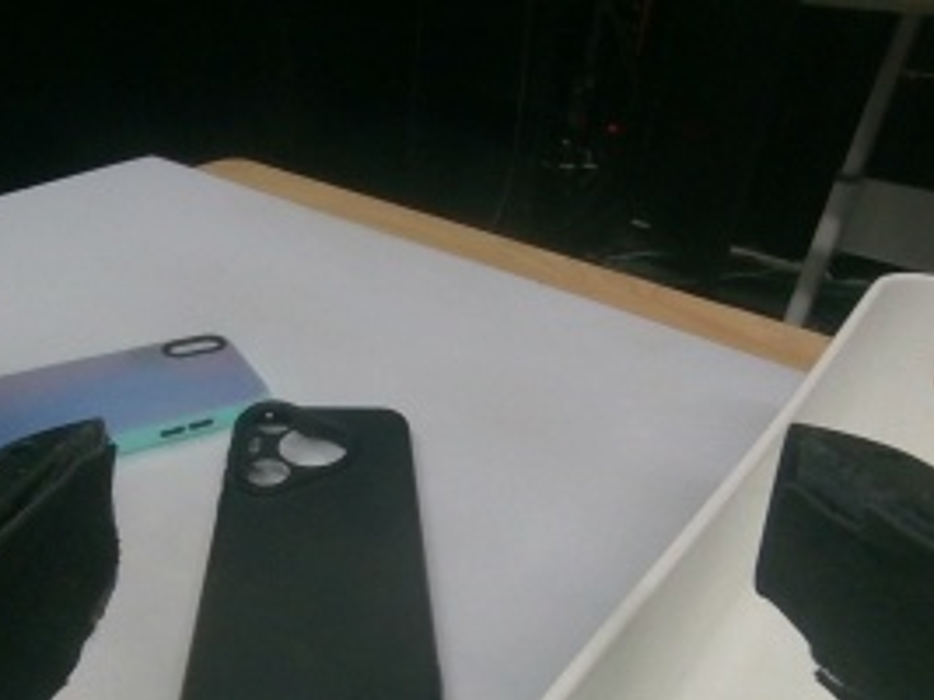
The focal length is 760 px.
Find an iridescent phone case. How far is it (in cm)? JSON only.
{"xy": [117, 386], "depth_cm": 37.0}
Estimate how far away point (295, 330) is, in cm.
42.4
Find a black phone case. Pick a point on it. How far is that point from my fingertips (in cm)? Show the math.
Where the fingertips would meet: pixel (419, 462), depth ≈ 11.2 cm
Black phone case: pixel (320, 579), depth ≈ 26.0 cm
Ahead = object depth - fingertip depth = 26.0 - 11.2 = 14.8 cm
Right of the fingertips ≈ -2.2 cm
Down from the fingertips ≈ 4.9 cm
Straight-line distance = √(ahead² + right² + down²) = √(14.8² + (-2.2)² + 4.9²) = 15.7 cm
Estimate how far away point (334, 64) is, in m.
1.546
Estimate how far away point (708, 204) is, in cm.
172.2
